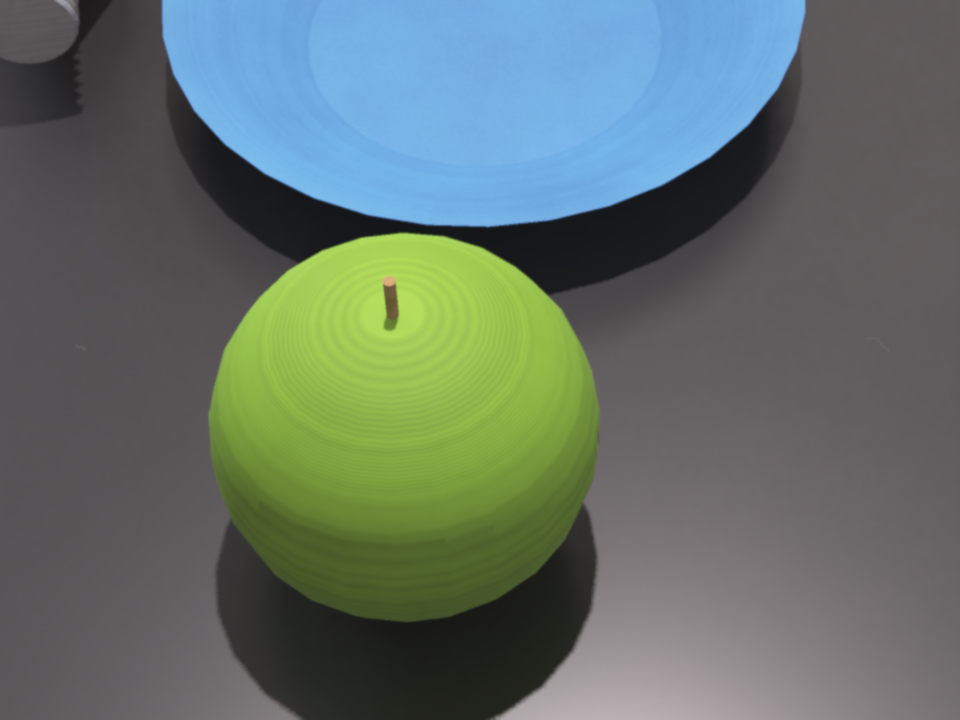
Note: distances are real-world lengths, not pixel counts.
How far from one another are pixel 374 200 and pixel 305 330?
96mm

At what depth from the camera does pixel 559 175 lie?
0.52 metres

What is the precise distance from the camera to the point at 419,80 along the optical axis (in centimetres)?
54.6

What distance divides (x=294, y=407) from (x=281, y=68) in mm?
166

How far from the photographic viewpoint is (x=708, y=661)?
0.44 m

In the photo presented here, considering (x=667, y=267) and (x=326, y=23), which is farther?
(x=326, y=23)

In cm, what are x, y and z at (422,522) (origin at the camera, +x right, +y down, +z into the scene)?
(-1.1, 3.1, 40.0)

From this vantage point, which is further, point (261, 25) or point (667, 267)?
point (261, 25)

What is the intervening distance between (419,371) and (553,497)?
3.8cm

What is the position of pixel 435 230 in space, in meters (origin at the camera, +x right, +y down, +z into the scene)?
(-0.011, -0.032, 0.519)

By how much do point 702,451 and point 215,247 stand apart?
0.13 m

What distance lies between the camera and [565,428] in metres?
0.41

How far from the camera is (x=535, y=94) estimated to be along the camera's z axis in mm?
541

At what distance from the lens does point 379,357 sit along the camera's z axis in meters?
0.40

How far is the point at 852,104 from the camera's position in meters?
0.54

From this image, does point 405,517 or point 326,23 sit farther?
point 326,23

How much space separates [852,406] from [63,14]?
21.8cm

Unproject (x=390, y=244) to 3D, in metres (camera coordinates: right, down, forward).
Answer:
(-0.018, -0.023, 0.425)

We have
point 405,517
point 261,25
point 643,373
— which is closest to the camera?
point 405,517

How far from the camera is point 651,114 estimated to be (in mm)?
530

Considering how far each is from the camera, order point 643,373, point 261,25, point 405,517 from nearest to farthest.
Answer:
1. point 405,517
2. point 643,373
3. point 261,25

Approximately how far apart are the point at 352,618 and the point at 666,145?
5.67 inches

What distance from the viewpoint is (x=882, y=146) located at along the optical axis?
1.742 feet
